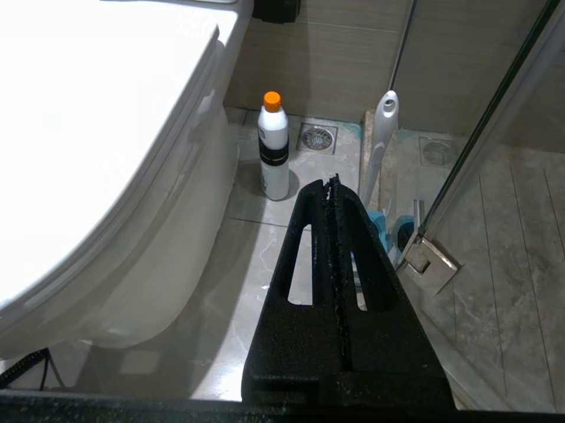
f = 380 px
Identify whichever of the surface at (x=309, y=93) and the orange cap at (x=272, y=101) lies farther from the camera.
The surface at (x=309, y=93)
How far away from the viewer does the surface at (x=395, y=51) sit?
78.2 cm
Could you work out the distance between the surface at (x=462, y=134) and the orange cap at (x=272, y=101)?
37.0 cm
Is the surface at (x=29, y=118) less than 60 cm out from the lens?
Yes
